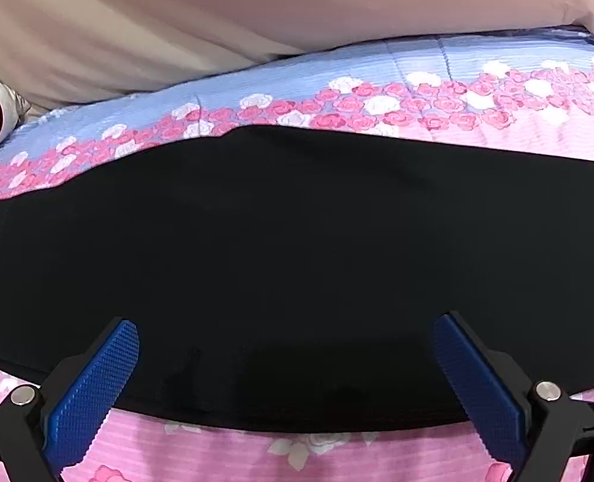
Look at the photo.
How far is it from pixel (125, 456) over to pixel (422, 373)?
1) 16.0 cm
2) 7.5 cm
1
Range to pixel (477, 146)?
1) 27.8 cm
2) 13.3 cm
1
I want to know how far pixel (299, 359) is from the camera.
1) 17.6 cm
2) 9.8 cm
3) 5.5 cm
1
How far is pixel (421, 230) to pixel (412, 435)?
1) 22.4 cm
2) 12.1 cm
2
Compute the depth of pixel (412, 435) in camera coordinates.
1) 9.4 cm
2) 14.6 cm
2
